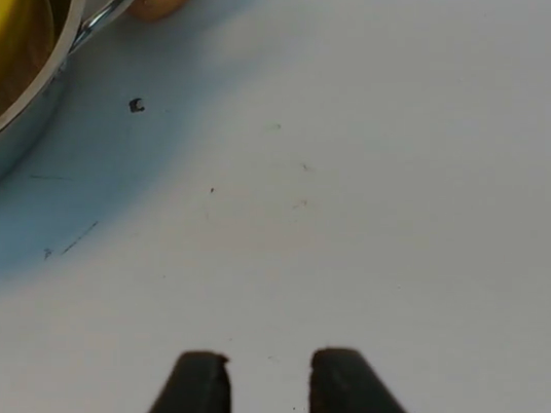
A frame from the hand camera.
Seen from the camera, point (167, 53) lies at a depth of 0.527 m.
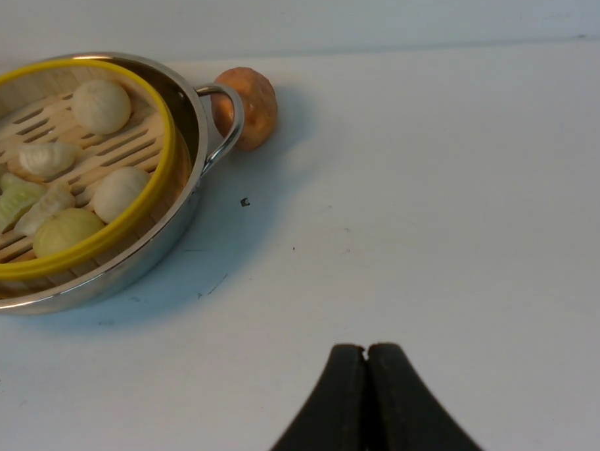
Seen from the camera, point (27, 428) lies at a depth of 0.466 m.
